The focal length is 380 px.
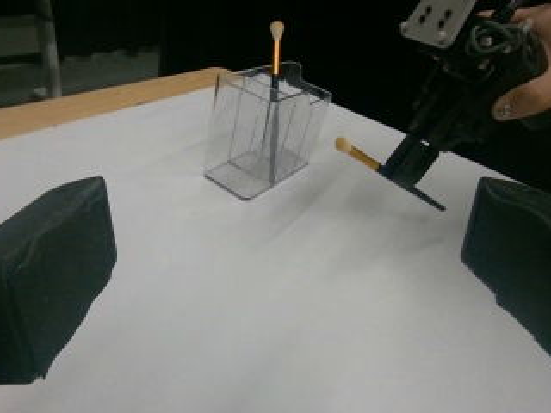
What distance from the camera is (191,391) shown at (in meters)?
0.204

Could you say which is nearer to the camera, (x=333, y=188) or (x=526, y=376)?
(x=526, y=376)

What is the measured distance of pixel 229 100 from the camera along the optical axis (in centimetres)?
31.6

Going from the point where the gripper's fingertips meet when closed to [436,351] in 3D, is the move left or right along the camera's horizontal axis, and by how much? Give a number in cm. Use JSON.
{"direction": "right", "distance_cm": 10.7}

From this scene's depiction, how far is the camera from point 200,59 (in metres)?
1.404

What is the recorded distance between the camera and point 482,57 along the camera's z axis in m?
0.262

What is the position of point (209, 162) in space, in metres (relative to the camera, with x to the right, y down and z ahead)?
(-0.065, -0.043, 0.362)

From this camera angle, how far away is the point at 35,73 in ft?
6.431

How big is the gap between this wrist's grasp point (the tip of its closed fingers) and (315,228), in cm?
24.1

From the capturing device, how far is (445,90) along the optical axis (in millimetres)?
307

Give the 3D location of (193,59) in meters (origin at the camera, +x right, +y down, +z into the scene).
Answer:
(-0.316, -0.567, 1.425)

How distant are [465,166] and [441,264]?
0.266 metres

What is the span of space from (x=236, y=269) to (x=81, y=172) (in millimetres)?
176

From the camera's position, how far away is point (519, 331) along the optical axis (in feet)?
0.991

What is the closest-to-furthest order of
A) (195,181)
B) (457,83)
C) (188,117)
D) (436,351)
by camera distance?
(436,351) < (457,83) < (195,181) < (188,117)

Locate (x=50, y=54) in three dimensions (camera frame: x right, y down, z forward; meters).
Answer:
(-0.962, -0.653, 1.554)

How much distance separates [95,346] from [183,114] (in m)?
0.338

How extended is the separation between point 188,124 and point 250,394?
34.0cm

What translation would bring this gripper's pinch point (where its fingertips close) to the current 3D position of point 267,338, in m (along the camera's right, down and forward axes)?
(-0.011, 0.084, 0.131)

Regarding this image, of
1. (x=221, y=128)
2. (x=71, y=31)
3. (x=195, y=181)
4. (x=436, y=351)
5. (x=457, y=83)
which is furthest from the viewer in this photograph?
(x=71, y=31)

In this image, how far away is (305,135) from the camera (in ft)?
1.278

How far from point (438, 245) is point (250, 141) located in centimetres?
21.1

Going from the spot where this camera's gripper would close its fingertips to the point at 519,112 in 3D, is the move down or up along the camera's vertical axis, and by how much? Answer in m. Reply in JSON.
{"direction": "up", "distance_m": 0.070}

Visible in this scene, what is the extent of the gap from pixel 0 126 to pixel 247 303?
34.4 cm

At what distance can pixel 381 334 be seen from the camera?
26.7 cm

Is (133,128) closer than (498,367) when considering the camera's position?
No

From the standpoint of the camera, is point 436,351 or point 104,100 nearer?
point 436,351
